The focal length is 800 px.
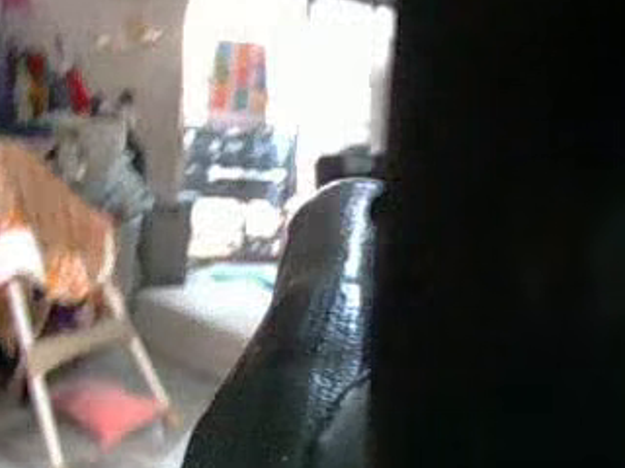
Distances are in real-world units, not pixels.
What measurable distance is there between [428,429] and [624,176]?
23mm

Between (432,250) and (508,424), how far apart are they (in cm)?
1.4

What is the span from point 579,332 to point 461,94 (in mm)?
19

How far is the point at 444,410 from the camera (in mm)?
59

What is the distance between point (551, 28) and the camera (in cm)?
5.1

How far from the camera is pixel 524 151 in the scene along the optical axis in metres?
0.05

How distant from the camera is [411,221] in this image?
0.06m

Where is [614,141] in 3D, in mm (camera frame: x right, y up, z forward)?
(20, 6, 52)

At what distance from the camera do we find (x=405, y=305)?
0.06 metres

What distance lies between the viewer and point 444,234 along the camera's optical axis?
0.06m

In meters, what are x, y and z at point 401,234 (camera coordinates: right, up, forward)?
(0.006, 0.000, 0.058)

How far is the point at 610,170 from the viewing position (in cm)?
5.3

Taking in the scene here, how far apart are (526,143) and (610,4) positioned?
1.0cm

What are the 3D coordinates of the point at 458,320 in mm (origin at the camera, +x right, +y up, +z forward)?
(10, -6, 57)

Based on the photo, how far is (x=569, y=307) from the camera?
0.181 ft

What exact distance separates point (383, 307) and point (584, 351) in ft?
0.05

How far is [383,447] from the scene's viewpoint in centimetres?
6.1
